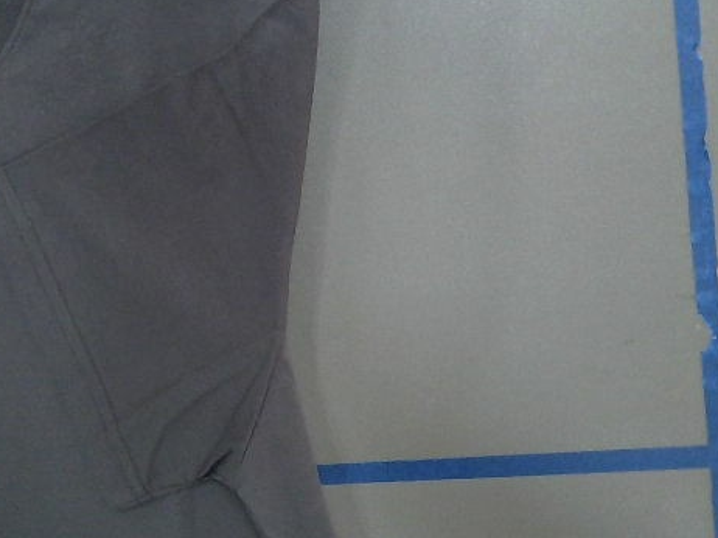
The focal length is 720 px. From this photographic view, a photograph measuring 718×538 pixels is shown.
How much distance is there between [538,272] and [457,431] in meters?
0.08

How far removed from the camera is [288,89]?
329 mm

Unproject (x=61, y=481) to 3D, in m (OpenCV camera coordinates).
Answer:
(-0.144, 0.103, 0.341)

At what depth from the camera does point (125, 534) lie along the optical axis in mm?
339

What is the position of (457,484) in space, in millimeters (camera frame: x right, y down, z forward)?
(45, 98, 332)

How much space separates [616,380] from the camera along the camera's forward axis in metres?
0.33

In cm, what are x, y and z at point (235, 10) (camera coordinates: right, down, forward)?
(-5.8, -12.1, 33.1)

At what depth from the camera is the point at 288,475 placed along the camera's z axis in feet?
1.10

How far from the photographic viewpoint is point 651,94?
1.058ft

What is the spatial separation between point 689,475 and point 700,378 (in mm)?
43

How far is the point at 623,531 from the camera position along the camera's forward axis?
0.33 metres

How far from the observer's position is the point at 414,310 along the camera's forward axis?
0.33 m

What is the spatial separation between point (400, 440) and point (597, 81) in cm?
18.3

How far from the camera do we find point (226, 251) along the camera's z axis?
0.33 metres

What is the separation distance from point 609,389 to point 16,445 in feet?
0.92

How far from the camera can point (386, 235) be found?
33.2 cm

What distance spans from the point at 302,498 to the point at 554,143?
198 millimetres

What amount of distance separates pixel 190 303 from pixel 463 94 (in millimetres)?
159
